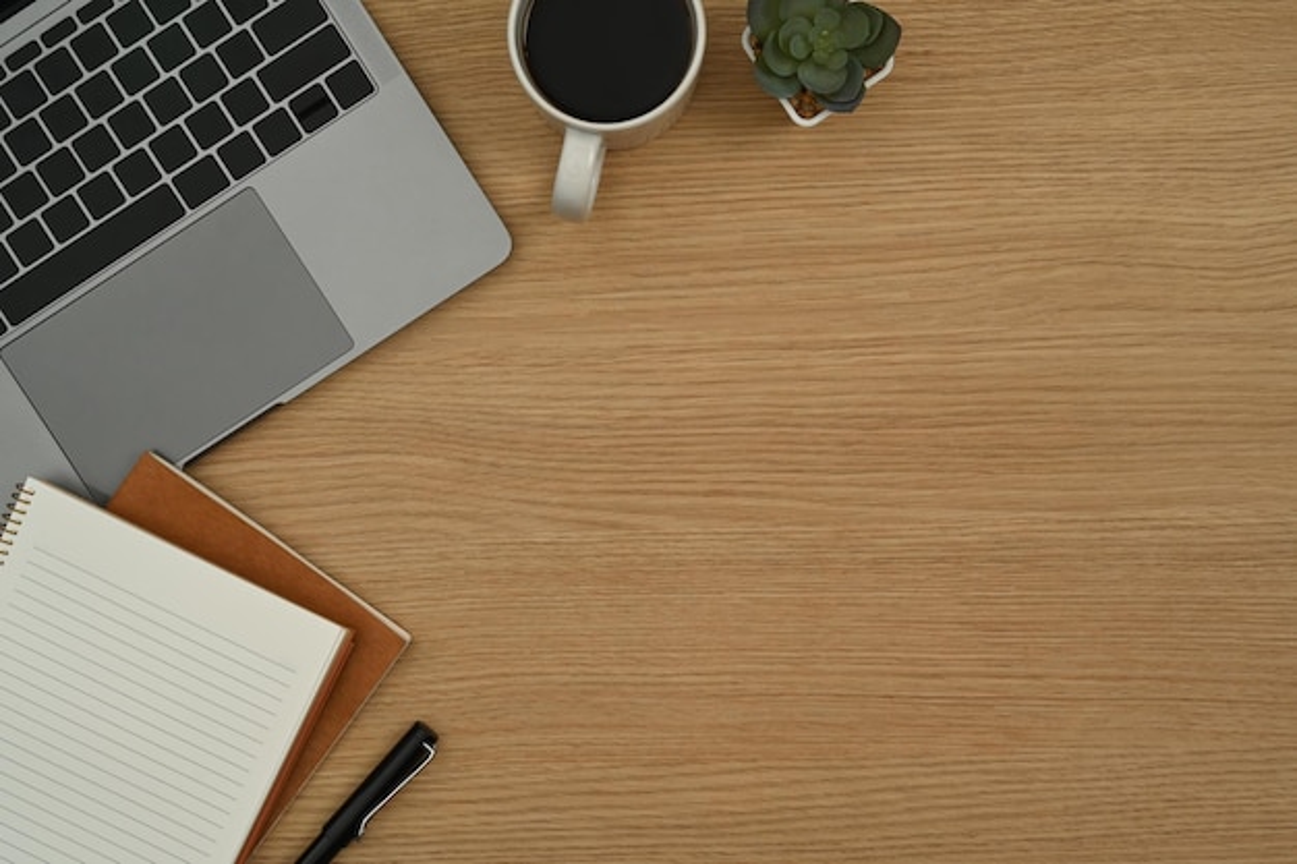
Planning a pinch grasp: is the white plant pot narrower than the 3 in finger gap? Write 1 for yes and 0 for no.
1

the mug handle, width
0.7 in

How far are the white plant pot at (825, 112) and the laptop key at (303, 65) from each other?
9.1 in

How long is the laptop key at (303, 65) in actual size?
1.5 in

